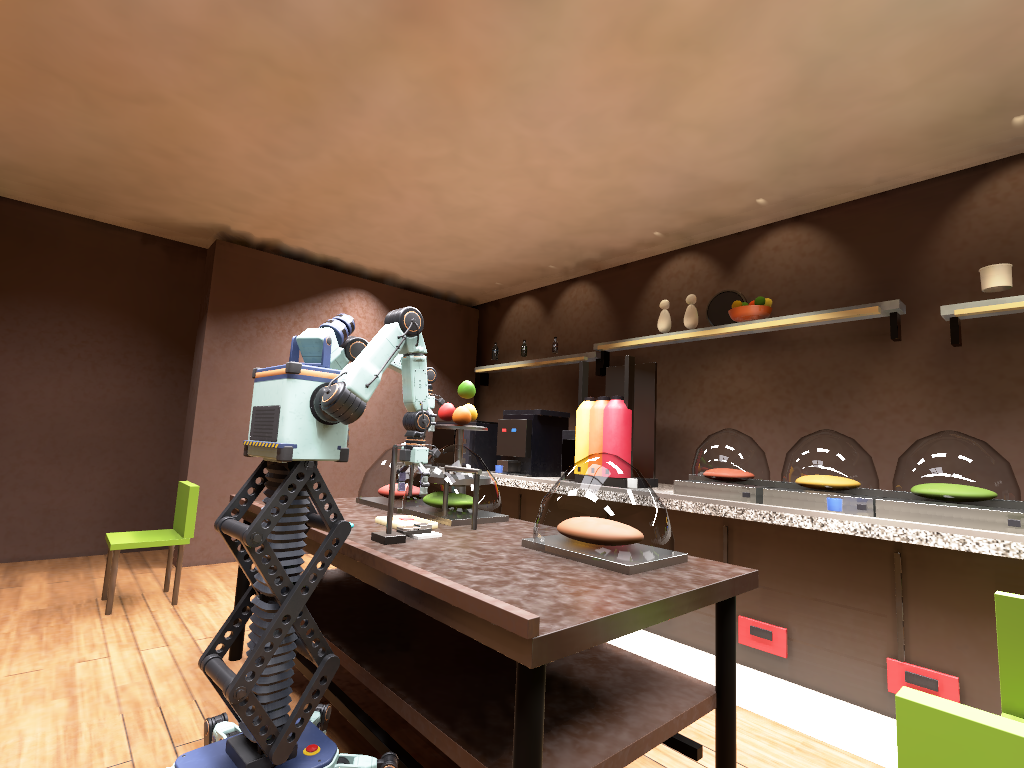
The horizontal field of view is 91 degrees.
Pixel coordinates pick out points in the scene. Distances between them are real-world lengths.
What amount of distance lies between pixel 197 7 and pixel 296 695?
323.2 cm

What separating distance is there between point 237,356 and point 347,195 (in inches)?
76.70

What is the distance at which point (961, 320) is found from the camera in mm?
3242

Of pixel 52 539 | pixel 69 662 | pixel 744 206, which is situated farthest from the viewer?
pixel 52 539

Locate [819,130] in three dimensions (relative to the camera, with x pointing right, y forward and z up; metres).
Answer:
(1.827, 3.001, 1.506)

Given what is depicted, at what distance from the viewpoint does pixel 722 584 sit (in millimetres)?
1582

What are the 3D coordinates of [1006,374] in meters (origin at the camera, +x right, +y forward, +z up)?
(2.993, 3.059, 0.058)

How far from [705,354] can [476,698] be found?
367.5 centimetres

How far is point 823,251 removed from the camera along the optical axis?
3.894m

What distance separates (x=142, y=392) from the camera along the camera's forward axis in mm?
5010

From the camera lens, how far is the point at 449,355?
6473 millimetres

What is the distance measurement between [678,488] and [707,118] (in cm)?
233.1

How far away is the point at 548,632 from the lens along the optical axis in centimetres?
107.4

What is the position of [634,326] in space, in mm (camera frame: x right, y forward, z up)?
(1242, 5124, 583)

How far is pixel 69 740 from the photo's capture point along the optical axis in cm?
194.5

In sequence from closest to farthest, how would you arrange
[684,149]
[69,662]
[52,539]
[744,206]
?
[69,662] → [684,149] → [744,206] → [52,539]

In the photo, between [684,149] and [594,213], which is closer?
[684,149]

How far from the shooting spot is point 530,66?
260.6cm

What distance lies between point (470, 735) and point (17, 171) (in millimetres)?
5270

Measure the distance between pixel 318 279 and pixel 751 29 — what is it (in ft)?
14.576

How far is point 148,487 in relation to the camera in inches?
196.82

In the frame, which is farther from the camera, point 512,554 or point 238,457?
point 238,457

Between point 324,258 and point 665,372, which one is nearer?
point 665,372
